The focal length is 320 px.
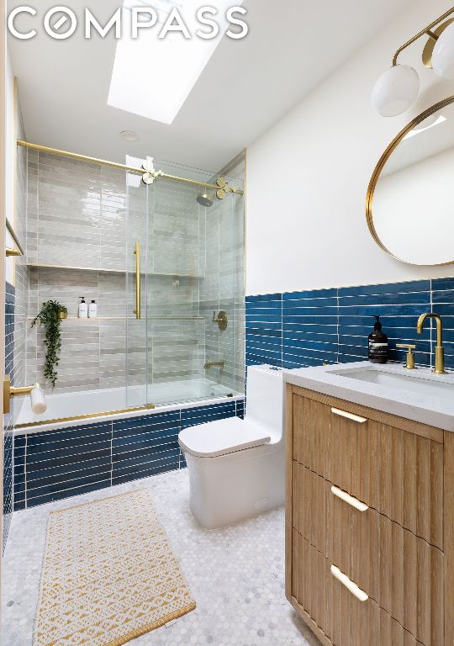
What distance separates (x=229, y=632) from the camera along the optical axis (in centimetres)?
114

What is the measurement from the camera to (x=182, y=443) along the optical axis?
1691 mm

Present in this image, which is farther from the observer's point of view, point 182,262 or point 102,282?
point 102,282

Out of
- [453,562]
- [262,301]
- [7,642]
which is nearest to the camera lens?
[453,562]

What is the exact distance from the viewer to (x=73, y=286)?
9.43 feet

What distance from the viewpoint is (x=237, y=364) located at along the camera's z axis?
8.59ft

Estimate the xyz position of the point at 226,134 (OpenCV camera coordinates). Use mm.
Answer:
(-3, -1398, 2340)

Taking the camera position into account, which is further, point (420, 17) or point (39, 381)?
point (39, 381)

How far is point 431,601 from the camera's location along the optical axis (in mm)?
727

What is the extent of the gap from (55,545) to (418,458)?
170 centimetres

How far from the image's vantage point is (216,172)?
2.81 m

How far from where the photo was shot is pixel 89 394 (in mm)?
2859

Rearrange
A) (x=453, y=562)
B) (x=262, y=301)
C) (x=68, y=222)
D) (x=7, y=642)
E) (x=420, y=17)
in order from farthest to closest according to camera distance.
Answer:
(x=68, y=222) > (x=262, y=301) > (x=420, y=17) > (x=7, y=642) > (x=453, y=562)

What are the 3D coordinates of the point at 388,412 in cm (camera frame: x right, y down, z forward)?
(42, 23, 82)

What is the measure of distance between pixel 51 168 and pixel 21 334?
59.2 inches

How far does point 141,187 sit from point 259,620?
2.58 m

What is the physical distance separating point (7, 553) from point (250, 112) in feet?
9.24

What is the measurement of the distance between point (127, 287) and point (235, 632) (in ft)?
7.01

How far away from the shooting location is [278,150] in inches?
86.2

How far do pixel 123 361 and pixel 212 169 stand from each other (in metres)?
1.98

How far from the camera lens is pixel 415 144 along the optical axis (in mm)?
1350

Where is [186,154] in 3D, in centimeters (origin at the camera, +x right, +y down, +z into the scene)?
(-34, -141, 264)

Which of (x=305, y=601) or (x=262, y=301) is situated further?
(x=262, y=301)
